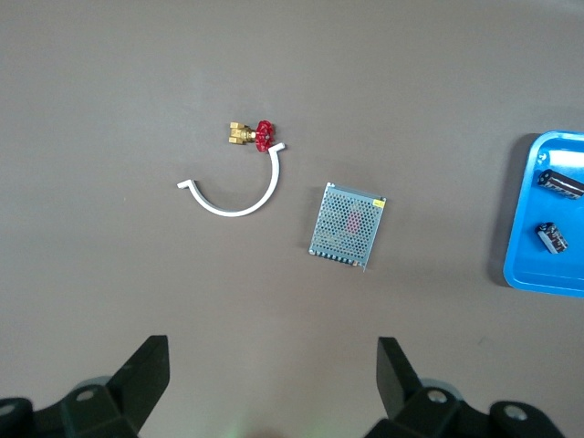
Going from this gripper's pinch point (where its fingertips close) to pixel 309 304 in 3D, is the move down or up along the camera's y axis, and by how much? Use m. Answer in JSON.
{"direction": "down", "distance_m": 0.088}

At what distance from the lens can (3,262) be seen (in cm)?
68.6

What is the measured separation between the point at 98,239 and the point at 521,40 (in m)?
0.808

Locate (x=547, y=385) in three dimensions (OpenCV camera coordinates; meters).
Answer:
(0.464, 0.299, 0.645)

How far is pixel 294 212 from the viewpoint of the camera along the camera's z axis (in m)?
0.630

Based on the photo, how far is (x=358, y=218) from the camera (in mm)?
586

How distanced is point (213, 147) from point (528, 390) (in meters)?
0.728

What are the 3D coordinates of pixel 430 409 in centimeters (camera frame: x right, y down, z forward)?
(3.8, 5.2, 9.8)

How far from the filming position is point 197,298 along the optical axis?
26.37 inches

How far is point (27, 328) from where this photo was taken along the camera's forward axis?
70.6 cm

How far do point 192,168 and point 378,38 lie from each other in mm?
384

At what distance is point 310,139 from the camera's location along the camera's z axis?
60.8cm

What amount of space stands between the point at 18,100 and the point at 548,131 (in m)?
0.905

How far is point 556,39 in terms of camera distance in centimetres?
55.5

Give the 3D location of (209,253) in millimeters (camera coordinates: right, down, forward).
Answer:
(-158, 56, 654)

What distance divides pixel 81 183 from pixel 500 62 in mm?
756

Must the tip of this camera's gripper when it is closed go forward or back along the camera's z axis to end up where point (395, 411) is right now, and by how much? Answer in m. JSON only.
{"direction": "back", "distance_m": 0.047}

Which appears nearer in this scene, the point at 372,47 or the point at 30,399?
the point at 372,47

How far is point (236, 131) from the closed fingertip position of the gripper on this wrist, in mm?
487

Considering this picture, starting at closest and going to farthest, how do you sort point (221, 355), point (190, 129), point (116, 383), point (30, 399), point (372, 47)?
point (116, 383), point (372, 47), point (190, 129), point (221, 355), point (30, 399)

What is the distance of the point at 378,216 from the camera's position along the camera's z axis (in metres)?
0.581

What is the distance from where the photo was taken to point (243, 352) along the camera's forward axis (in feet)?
2.232

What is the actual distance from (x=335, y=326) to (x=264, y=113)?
404 millimetres

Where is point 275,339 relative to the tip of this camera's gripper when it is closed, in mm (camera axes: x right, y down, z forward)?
(-27, 160, 507)

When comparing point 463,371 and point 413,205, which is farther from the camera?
point 463,371

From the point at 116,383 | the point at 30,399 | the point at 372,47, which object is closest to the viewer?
the point at 116,383

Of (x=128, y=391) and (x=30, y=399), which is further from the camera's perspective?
(x=30, y=399)
